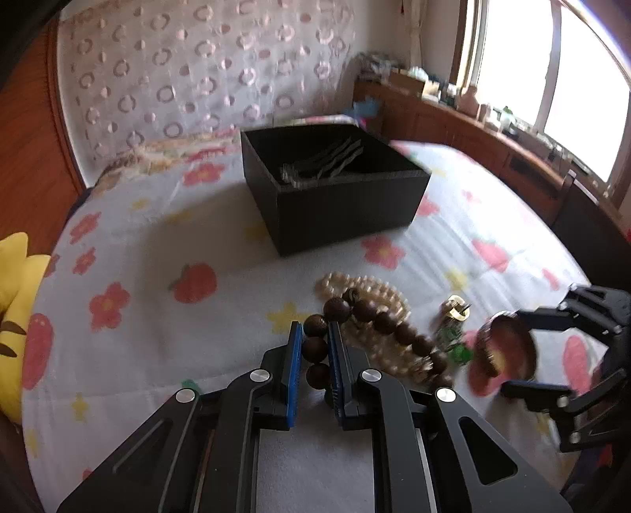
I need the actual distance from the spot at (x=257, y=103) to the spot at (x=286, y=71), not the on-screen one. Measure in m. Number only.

0.37

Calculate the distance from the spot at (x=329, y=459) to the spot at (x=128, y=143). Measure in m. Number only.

2.19

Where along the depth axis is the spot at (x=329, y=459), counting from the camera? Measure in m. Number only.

0.09

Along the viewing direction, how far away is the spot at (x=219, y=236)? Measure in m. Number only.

0.19

